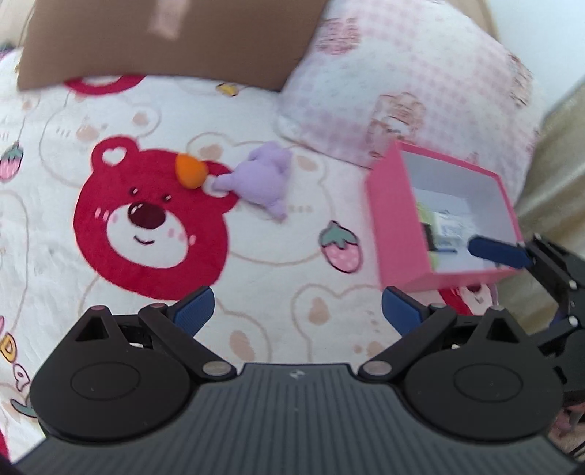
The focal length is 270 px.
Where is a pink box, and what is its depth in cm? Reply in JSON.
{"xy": [397, 227], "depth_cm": 35.5}
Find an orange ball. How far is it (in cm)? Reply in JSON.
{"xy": [190, 170], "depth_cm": 32.9}
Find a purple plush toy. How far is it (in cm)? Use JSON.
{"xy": [261, 179], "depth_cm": 35.7}
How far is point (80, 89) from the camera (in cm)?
34.0
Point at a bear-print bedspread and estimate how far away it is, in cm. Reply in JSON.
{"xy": [154, 270], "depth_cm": 28.6}
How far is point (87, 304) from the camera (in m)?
0.235
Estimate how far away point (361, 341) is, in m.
0.325
